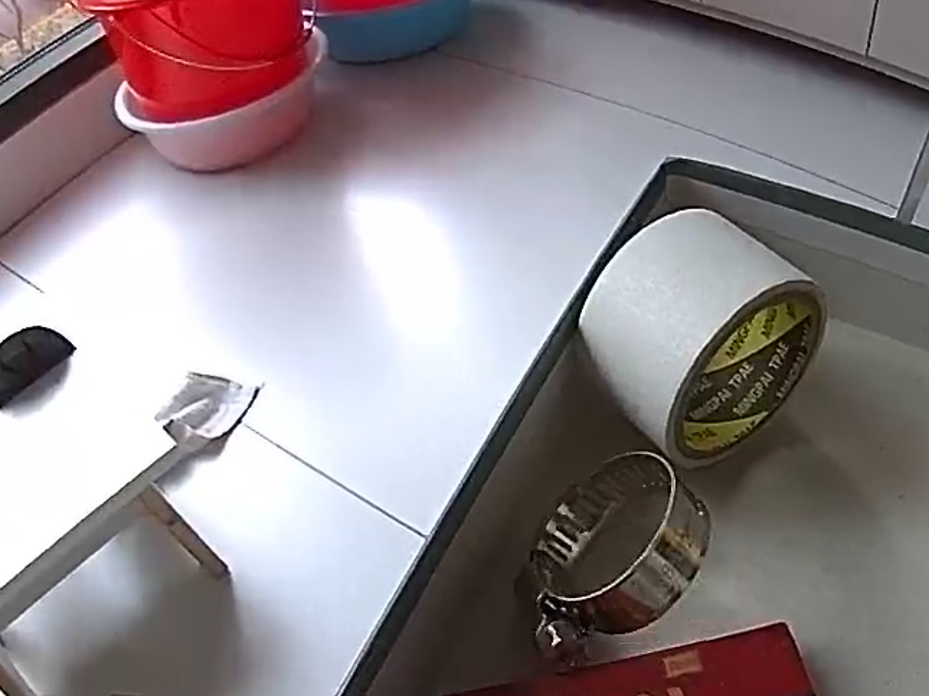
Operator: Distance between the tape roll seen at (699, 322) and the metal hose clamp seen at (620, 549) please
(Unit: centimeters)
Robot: ~5.1 centimeters
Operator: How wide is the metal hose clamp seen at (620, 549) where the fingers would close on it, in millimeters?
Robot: About 42 millimeters, judging by the image.
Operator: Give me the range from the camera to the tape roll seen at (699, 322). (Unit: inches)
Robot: Maybe 6.4 inches.
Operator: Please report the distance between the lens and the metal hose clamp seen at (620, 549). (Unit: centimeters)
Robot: 18.4 centimeters or so.
